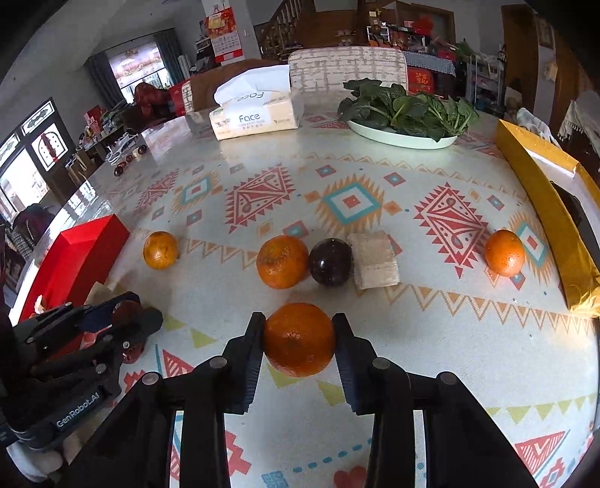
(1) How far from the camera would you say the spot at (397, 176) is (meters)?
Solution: 0.205 meters.
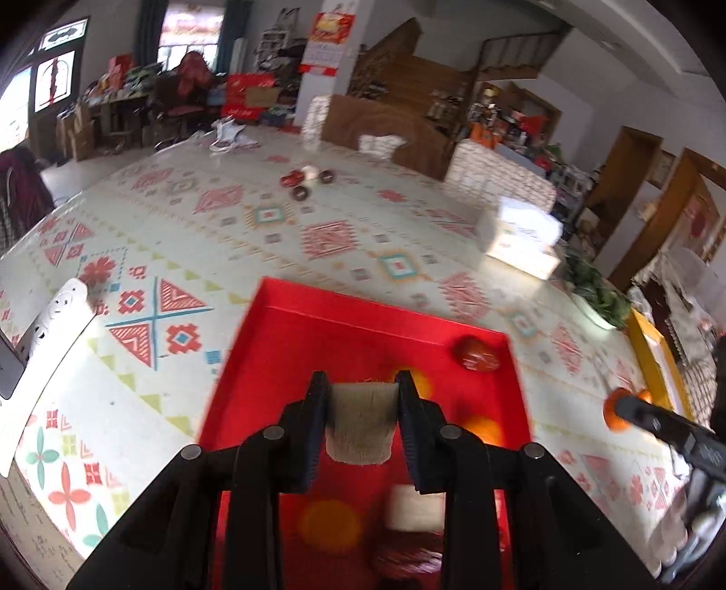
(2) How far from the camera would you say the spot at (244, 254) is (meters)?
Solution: 0.285 meters.
